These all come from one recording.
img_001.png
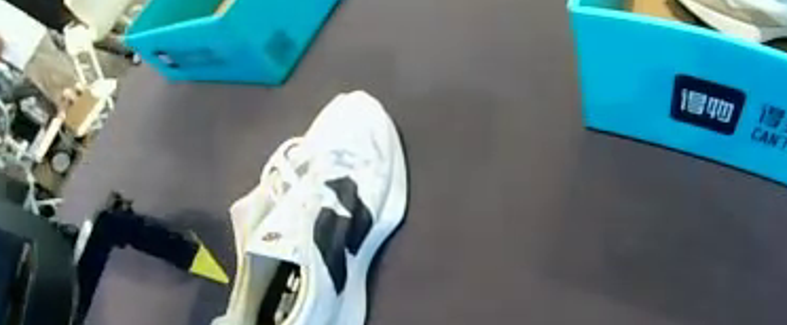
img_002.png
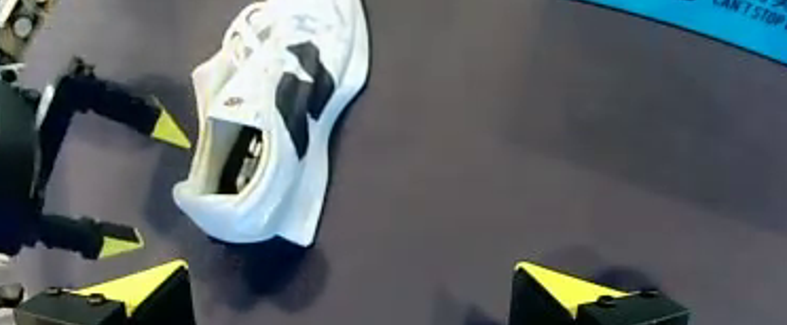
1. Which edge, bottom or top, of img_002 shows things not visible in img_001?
bottom
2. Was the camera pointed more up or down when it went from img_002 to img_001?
up
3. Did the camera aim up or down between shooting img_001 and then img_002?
down
